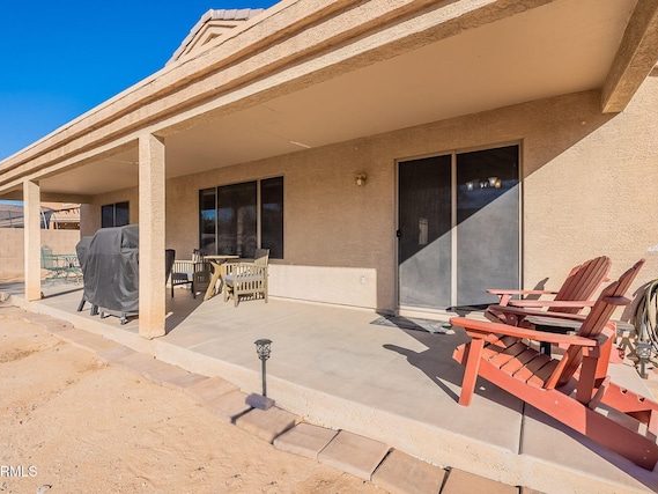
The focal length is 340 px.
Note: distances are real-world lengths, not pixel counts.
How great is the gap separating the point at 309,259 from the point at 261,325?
5.45ft

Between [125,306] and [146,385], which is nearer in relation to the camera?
[146,385]

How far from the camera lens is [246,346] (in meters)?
3.29

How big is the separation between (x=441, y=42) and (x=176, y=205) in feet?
22.2

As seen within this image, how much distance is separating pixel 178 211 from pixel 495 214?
652 centimetres

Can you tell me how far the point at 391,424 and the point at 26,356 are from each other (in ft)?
14.1

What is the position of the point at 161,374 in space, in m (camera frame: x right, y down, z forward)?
(-1.53, 1.16, 3.10)

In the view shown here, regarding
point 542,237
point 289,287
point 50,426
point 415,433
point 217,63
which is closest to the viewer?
point 415,433

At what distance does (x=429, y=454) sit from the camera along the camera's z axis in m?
1.89

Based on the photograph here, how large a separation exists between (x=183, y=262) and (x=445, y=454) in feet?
21.6

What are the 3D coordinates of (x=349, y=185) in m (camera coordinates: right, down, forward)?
(0.30, -0.91, 5.07)

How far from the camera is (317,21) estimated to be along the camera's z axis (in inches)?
90.9

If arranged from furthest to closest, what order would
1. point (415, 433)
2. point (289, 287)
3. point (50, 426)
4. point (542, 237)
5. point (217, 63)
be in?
point (289, 287) > point (542, 237) > point (217, 63) > point (50, 426) > point (415, 433)

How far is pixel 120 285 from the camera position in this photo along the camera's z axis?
4205 mm

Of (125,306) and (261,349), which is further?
(125,306)

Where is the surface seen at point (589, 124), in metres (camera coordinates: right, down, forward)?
(2.59, -1.22, 3.45)

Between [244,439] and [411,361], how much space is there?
1444 mm

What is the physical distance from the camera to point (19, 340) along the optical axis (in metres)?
4.49

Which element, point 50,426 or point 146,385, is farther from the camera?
point 146,385

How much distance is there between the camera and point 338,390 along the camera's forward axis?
7.63 ft

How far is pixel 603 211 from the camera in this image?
338cm

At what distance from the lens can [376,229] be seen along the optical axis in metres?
4.85

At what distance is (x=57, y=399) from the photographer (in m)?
2.79
